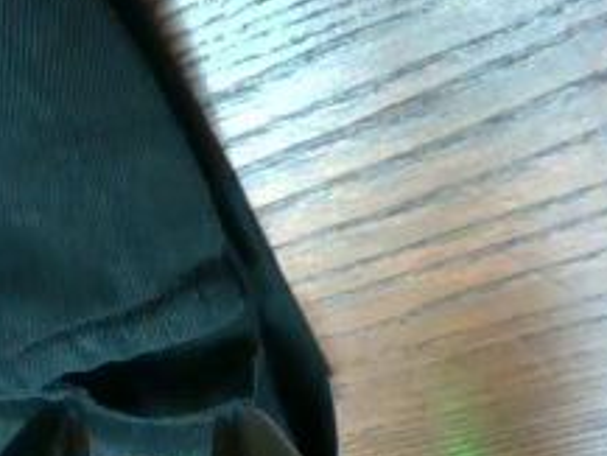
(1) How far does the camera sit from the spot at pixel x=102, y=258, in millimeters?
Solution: approx. 151 mm
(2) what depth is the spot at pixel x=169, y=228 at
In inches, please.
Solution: approx. 5.9 in
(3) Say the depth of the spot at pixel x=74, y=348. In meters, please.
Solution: approx. 0.161 m
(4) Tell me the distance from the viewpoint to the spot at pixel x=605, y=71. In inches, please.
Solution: approx. 5.8 in
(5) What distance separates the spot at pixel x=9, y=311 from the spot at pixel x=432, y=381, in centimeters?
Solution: approx. 9.7 cm
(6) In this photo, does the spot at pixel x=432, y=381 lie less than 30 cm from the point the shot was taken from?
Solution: yep
